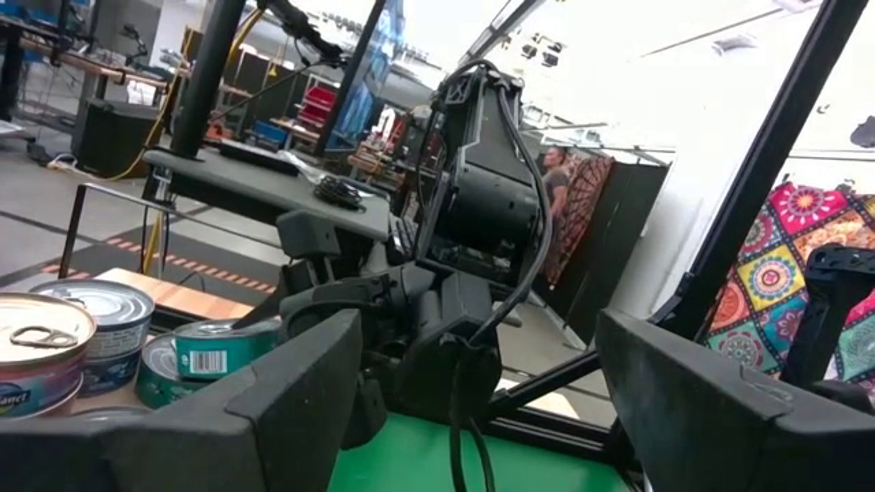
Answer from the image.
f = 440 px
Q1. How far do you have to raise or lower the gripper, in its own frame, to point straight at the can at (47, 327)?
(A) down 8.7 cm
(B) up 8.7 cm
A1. (A) down 8.7 cm

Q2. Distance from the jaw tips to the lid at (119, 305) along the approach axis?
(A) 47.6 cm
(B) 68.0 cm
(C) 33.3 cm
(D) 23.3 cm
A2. (D) 23.3 cm

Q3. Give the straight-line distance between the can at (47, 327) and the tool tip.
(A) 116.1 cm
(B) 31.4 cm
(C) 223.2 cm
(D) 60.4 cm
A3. (B) 31.4 cm

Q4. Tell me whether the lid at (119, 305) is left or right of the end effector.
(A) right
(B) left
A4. (B) left

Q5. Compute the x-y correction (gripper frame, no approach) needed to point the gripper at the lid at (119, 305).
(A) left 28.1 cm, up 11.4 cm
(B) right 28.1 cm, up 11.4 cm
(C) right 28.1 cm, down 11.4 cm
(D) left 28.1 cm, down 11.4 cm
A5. (D) left 28.1 cm, down 11.4 cm

